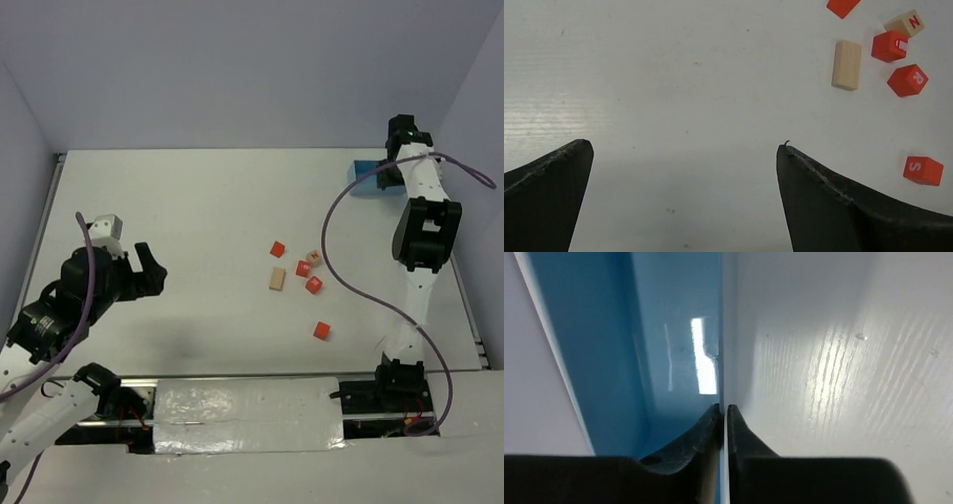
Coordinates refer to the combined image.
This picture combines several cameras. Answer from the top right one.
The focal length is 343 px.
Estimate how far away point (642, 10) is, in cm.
36.7
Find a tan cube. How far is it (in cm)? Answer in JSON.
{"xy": [905, 23], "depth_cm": 44.2}
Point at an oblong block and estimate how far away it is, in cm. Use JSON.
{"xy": [847, 65], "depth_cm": 42.7}
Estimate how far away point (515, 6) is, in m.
0.329
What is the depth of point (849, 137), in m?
0.432
